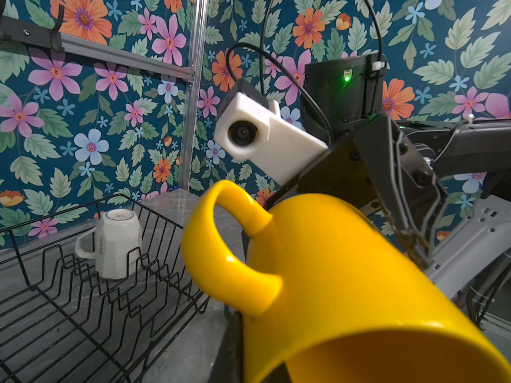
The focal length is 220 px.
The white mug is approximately 11.0 centimetres in width.
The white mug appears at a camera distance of 40.2 centimetres.
